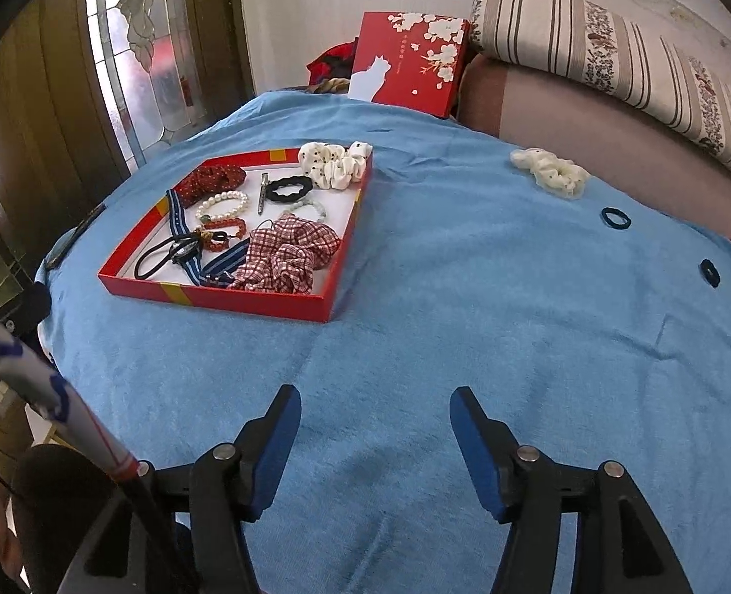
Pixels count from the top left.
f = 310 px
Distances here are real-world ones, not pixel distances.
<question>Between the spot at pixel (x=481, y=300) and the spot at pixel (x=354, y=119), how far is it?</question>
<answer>~0.476m.</answer>
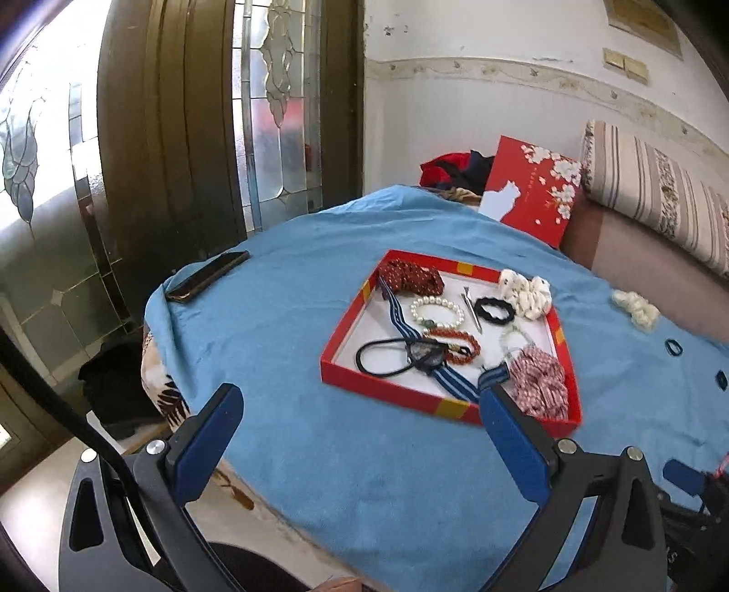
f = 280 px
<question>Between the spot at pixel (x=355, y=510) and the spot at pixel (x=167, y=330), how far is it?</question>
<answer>~0.312m.</answer>
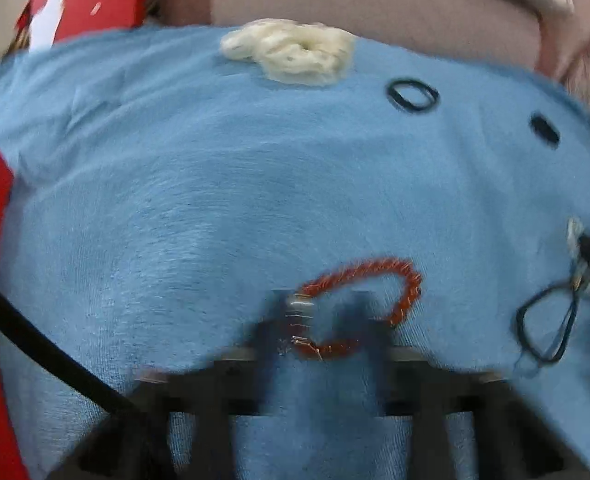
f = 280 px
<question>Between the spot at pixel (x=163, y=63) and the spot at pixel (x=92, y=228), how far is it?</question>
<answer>~0.197m.</answer>
